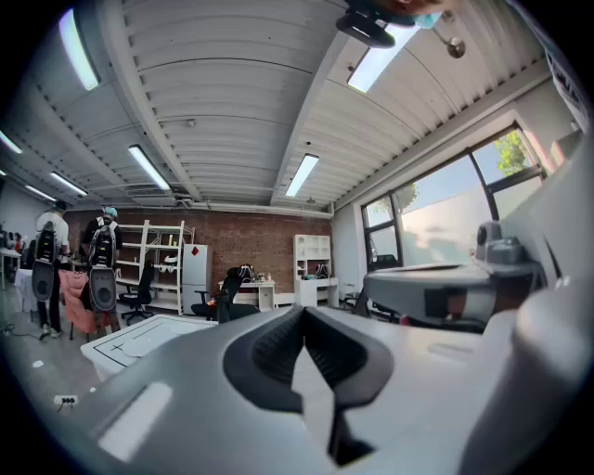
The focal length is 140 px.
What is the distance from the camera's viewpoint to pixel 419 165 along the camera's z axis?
5.643 feet

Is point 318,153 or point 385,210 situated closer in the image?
point 318,153

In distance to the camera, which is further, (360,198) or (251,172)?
(360,198)

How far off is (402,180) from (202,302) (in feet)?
13.620

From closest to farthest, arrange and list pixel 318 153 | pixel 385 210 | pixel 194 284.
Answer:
1. pixel 318 153
2. pixel 194 284
3. pixel 385 210

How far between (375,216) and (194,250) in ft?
13.337

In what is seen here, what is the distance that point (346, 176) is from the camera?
2711mm

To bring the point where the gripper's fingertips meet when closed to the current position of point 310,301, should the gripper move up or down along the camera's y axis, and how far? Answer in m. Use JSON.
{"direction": "down", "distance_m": 1.430}

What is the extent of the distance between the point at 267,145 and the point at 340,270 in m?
3.282

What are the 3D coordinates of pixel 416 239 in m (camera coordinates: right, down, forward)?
(2.046, 0.055, 2.085)

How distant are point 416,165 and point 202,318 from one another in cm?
477.4

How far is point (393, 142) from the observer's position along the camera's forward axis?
1692 millimetres

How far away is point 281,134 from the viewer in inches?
65.67

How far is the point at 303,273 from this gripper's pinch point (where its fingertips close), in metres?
3.609

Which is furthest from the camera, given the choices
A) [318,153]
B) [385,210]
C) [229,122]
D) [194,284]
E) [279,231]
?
[279,231]

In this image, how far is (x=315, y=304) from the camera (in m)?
3.021

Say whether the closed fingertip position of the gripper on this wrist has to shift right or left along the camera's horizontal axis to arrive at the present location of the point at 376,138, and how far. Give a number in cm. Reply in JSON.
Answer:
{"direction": "right", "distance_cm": 110.5}

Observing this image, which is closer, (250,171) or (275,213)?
(250,171)

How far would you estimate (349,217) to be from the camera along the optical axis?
348.2 cm

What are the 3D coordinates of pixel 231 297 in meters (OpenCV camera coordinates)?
(-1.102, 0.962, 1.981)

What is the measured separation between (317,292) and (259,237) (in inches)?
86.02

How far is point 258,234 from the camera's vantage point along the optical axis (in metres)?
3.572

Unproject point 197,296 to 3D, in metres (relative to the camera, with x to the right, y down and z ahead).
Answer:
(-2.105, 1.212, 2.328)

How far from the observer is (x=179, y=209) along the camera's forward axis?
2.955 m

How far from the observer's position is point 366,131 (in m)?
1.573

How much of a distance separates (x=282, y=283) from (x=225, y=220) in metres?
2.203

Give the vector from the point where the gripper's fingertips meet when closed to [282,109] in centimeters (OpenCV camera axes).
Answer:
(-22.7, -154.2, 119.0)
